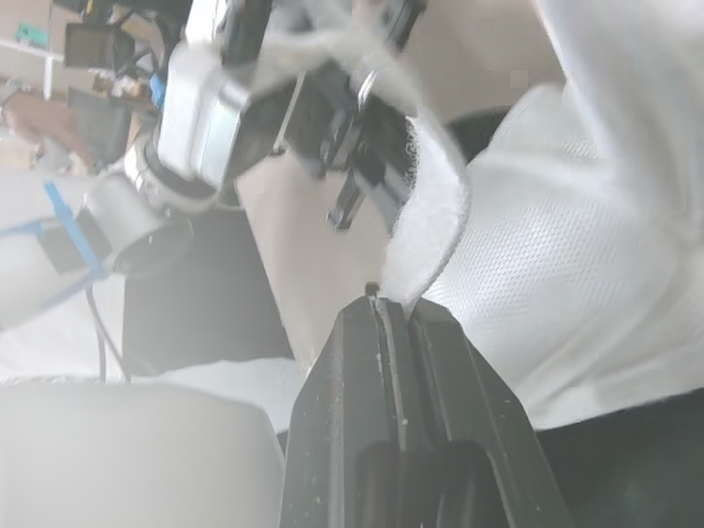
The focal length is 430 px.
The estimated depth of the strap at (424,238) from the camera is 3 in.
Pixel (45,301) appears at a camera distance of 11 in.
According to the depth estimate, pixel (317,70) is 7 in from the camera.
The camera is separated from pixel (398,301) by 3 in.
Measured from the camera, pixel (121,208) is 11 in away.
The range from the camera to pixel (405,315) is 3 in.
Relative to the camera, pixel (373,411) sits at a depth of 2 in.
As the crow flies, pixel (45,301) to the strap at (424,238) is 12 in.
